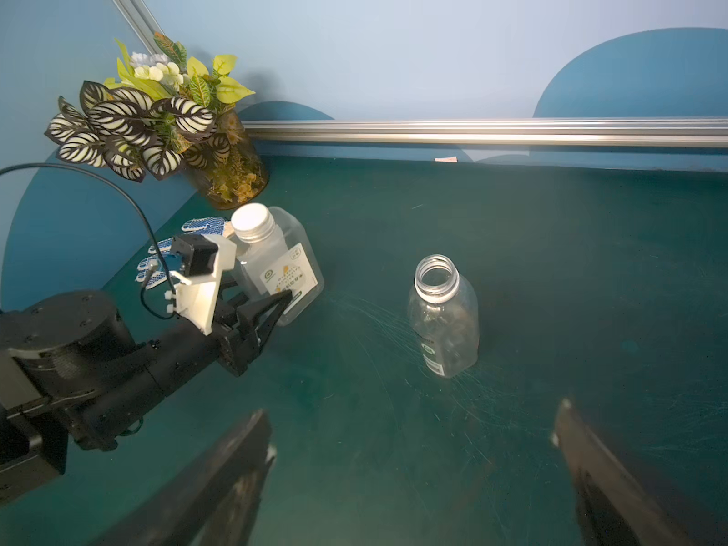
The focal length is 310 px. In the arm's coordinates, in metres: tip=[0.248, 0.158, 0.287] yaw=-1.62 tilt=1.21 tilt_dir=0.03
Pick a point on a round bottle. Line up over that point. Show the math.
Round bottle: pixel (444, 317)
Where the gripper would land: (463, 515)
Error right in the image: about 0.004 m
Error up in the image: about 0.126 m
Image right, in the arm's axes = (cos(yaw), sin(yaw)) = (cos(-1.62), sin(-1.62)) = (-0.049, -0.999)
Image up, in the arm's axes = (-sin(yaw), cos(yaw)) = (0.999, -0.049)
Move = error right * image right + error up * image up = 0.004 * (-0.049, -0.999) + 0.126 * (0.999, -0.049) = (0.126, -0.010) m
Target = tip + move = (0.248, 0.158) + (0.126, -0.010) = (0.374, 0.148) m
Length of the move = sqrt(0.126^2 + (-0.010)^2) = 0.126 m
Lined up already (within 0.02 m)? 0.126 >= 0.02, so no
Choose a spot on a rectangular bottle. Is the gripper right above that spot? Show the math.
Rectangular bottle: pixel (298, 274)
Where the gripper would land: (463, 515)
Error right in the image: about -0.184 m
Error up in the image: about 0.225 m
Image right, in the arm's axes = (cos(yaw), sin(yaw)) = (cos(-1.62), sin(-1.62)) = (-0.049, -0.999)
Image up, in the arm's axes = (-sin(yaw), cos(yaw)) = (0.999, -0.049)
Move = error right * image right + error up * image up = -0.184 * (-0.049, -0.999) + 0.225 * (0.999, -0.049) = (0.234, 0.173) m
Target = tip + move = (0.248, 0.158) + (0.234, 0.173) = (0.482, 0.331) m
Length of the move = sqrt(0.234^2 + 0.173^2) = 0.291 m
Lined up (within 0.02 m)? 0.291 >= 0.02, so no
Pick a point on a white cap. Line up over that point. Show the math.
White cap: pixel (252, 221)
Where the gripper would land: (463, 515)
Error right in the image: about -0.196 m
Error up in the image: about 0.226 m
Image right, in the arm's axes = (cos(yaw), sin(yaw)) = (cos(-1.62), sin(-1.62)) = (-0.049, -0.999)
Image up, in the arm's axes = (-sin(yaw), cos(yaw)) = (0.999, -0.049)
Move = error right * image right + error up * image up = -0.196 * (-0.049, -0.999) + 0.226 * (0.999, -0.049) = (0.235, 0.185) m
Target = tip + move = (0.248, 0.158) + (0.235, 0.185) = (0.483, 0.343) m
Length of the move = sqrt(0.235^2 + 0.185^2) = 0.299 m
Lined up already (within 0.02 m)? 0.299 >= 0.02, so no
